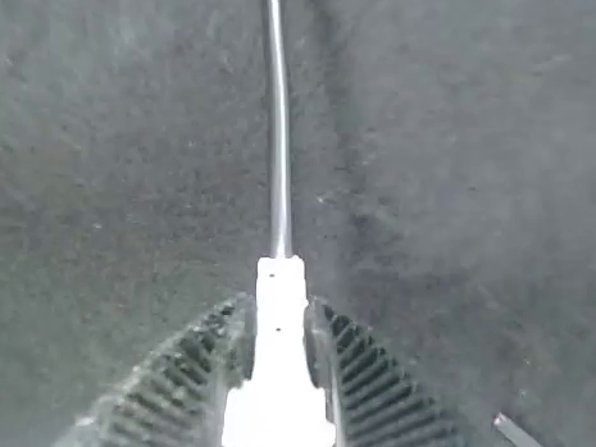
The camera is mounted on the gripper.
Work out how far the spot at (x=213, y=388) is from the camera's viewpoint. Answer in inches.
The camera is 3.9 in from the spot at (x=213, y=388).
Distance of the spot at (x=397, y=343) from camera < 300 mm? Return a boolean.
true
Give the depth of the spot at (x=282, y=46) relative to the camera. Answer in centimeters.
13.6 cm, roughly.
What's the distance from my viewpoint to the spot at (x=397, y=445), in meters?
Close to 0.087 m.
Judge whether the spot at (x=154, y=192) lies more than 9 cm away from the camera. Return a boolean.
true
